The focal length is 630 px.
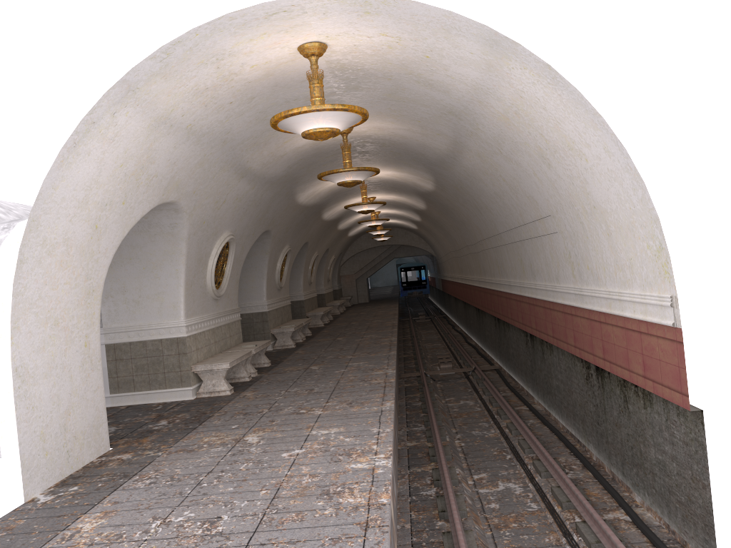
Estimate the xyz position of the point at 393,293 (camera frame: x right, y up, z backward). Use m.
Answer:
(2.07, -1.44, -46.37)

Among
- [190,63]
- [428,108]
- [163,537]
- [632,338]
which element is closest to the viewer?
[163,537]

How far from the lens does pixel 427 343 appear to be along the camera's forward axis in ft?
76.9

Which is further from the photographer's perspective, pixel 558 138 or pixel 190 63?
pixel 558 138

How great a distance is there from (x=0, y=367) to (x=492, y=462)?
633 cm

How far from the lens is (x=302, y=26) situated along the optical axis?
588 cm

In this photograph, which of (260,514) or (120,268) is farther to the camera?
(120,268)

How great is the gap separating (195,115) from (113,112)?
1379mm

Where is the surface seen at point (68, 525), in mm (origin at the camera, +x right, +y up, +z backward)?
(-2227, -1889, -4753)

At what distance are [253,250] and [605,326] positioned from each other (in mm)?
9915

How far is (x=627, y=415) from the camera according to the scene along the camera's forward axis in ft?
22.7

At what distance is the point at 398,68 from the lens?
7.02m

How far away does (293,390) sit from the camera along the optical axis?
962 centimetres

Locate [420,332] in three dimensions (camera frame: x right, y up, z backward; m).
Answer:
(2.41, -2.56, -27.54)

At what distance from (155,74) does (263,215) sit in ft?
24.2

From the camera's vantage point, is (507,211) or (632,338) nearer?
(632,338)

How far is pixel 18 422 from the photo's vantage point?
5434 millimetres

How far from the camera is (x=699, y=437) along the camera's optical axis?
5.20 meters

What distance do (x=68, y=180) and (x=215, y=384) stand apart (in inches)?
192

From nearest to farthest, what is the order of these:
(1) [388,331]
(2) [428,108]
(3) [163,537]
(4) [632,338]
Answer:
(3) [163,537] → (4) [632,338] → (2) [428,108] → (1) [388,331]

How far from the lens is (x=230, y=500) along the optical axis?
16.2 feet

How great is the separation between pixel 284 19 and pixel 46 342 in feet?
12.2

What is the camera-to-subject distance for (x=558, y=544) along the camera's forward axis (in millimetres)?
6138
